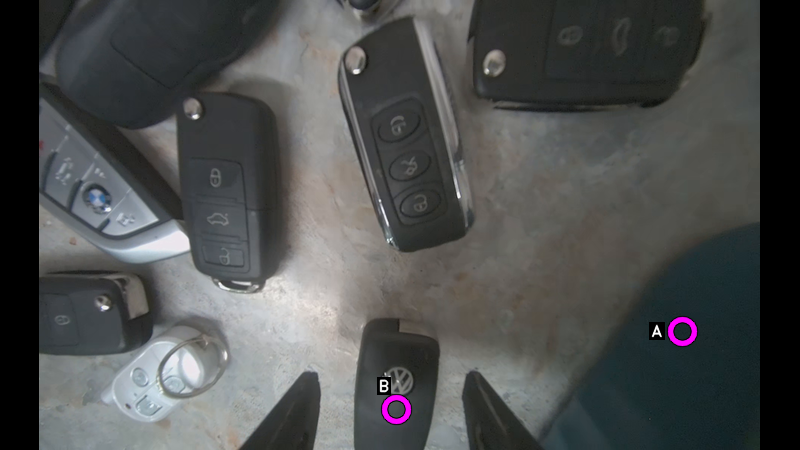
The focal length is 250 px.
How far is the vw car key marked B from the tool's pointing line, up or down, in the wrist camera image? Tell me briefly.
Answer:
Roughly 17 mm down.
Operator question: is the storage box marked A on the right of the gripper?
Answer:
Yep
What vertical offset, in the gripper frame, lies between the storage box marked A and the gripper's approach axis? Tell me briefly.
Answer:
Move 21 mm up.
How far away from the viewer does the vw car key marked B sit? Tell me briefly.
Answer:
Estimated at 104 mm.
